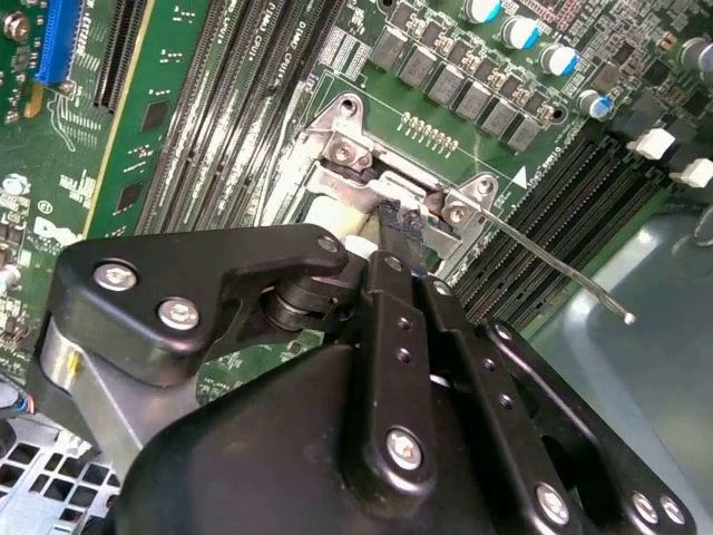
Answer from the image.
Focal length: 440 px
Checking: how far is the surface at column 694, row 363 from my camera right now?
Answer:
Looks like 0.134 meters.
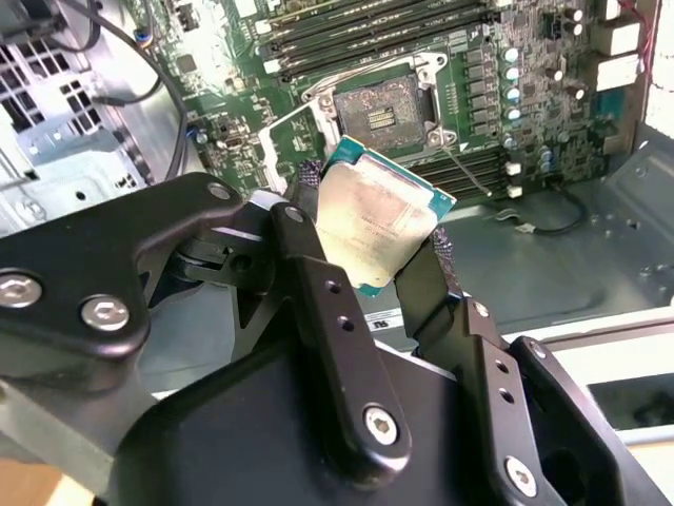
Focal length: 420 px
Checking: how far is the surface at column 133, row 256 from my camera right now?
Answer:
Looks like 0.073 meters.
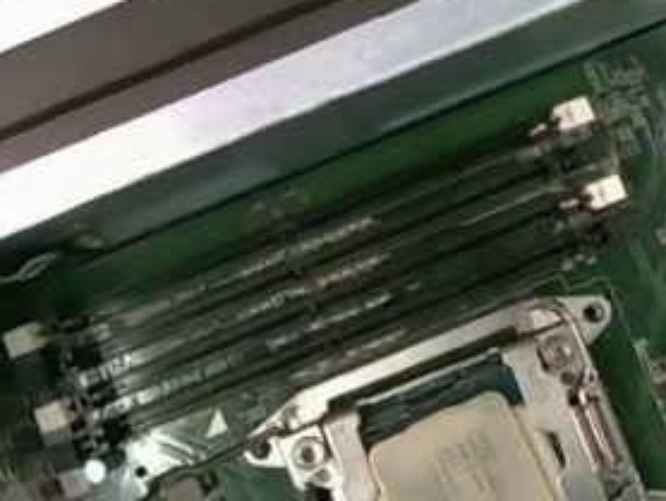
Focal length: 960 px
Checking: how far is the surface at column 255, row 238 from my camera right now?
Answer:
Looks like 0.252 meters.
